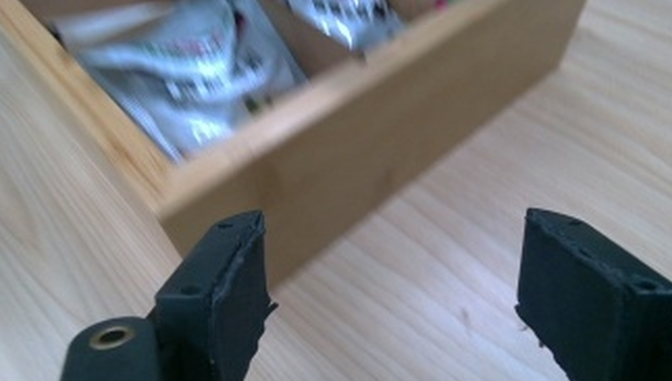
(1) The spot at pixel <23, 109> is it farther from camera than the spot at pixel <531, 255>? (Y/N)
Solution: Y
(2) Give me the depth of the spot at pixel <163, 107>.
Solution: Estimated at 157 mm.
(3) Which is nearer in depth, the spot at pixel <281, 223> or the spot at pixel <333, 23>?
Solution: The spot at pixel <281, 223>, by the look of it.
